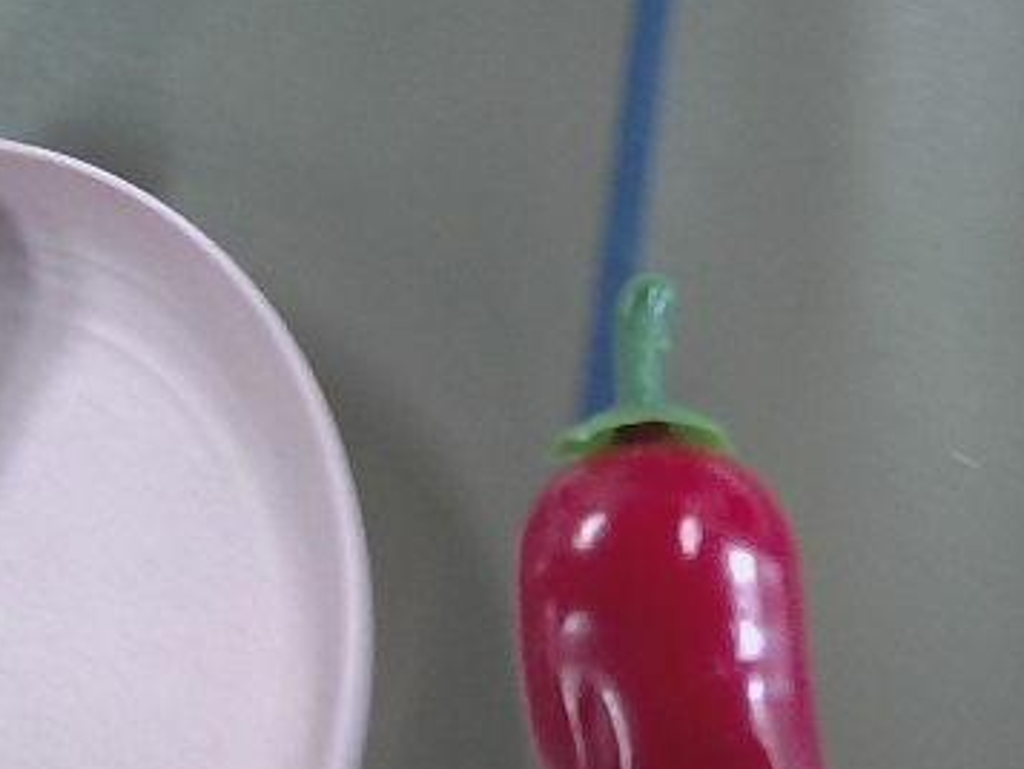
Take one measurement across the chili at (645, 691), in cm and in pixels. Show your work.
Physical size ≈ 3.1 cm
Opposite edges: (525, 705), (807, 673)
Apparent size = √((807 - 525)² + (705 - 673)²) = 284 px
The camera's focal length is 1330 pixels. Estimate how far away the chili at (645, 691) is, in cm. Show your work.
Distance from the camera = focal length × physical size / apparent size = 1330 × 3.1 / 284 = 14.5 cm
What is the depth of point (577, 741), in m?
0.14
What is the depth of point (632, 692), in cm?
13.8
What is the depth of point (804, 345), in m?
0.30
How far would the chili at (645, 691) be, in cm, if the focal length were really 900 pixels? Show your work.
Distance from the camera = focal length × physical size / apparent size = 900 × 3.1 / 284 = 9.8 cm
